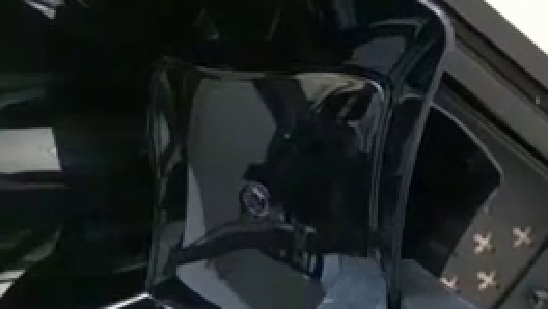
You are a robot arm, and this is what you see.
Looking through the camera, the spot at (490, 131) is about 17.7 centimeters away.
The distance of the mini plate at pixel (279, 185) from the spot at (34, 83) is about 5.1 centimeters.
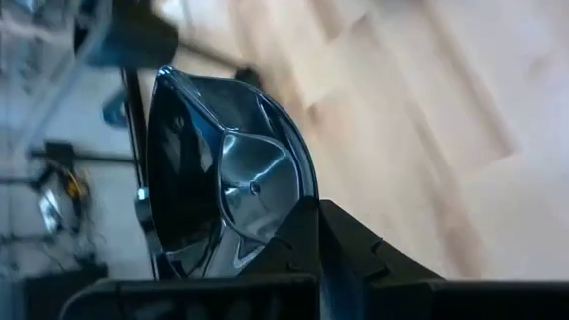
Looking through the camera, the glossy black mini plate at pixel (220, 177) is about 13.9 centimeters away.
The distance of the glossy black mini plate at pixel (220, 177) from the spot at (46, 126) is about 412.9 centimeters.
